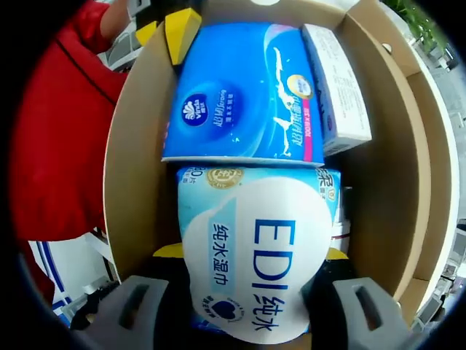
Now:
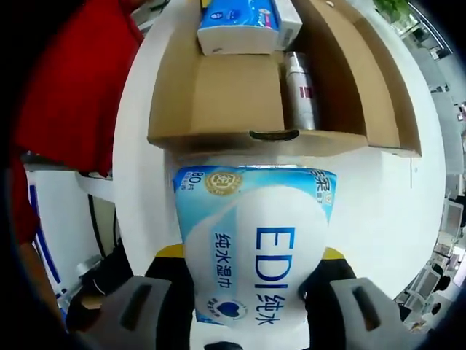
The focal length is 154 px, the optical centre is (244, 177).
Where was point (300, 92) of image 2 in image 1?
hidden
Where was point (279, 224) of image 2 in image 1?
moved
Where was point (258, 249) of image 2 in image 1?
moved
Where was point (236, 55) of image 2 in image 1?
hidden
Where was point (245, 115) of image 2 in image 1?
hidden
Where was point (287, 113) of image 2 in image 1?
hidden
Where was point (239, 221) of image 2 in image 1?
moved
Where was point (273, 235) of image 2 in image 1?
moved
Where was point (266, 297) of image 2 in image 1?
moved
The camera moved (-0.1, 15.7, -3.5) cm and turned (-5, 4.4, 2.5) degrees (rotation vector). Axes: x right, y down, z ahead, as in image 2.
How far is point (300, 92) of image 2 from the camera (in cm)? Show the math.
Same point in image 1: hidden, so can't triangulate
Depth ≈ 14.0 cm
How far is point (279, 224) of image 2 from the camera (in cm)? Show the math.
Same point in image 1: it moved, so can't triangulate
Depth ≈ 6.2 cm
